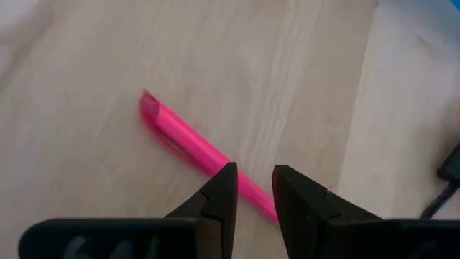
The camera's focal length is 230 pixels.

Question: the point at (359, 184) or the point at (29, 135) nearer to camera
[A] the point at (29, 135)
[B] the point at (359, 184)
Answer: A

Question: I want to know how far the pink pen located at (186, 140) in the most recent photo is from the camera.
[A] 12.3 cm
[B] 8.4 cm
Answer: A

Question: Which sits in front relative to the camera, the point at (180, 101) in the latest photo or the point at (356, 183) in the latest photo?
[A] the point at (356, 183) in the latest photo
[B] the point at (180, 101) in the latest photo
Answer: B

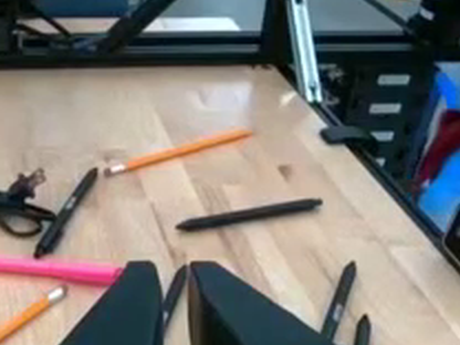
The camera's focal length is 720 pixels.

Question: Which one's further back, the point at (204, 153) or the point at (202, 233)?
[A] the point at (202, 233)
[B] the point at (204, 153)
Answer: B

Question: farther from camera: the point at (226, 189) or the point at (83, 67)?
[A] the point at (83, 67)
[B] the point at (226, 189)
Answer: A

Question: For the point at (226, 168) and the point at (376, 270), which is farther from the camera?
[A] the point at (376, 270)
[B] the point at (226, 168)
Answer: B

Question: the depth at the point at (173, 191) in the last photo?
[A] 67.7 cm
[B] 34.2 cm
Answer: A

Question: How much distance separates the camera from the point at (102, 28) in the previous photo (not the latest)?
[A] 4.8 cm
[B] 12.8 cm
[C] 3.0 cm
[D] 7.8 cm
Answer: B

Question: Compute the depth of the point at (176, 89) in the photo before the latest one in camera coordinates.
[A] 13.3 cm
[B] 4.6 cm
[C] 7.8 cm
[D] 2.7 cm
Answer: A

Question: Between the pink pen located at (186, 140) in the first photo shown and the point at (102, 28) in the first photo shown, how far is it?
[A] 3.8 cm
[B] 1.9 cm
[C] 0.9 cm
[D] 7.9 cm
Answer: D

